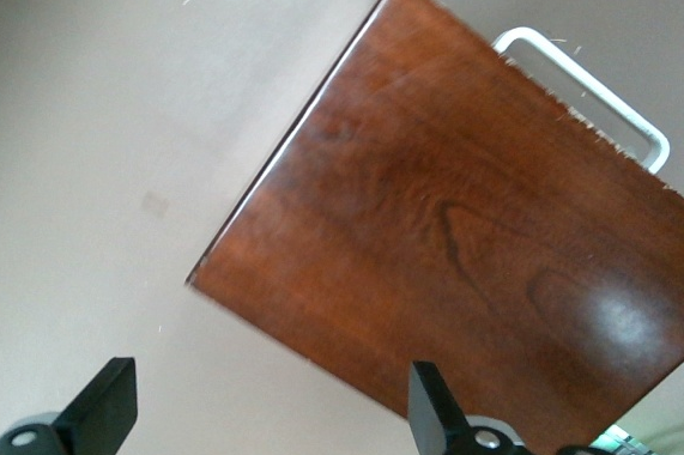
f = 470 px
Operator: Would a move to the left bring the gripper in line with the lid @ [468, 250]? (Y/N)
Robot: N
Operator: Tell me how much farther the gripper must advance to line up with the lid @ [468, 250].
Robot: About 165 mm
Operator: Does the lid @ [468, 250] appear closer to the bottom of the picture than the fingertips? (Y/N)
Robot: N
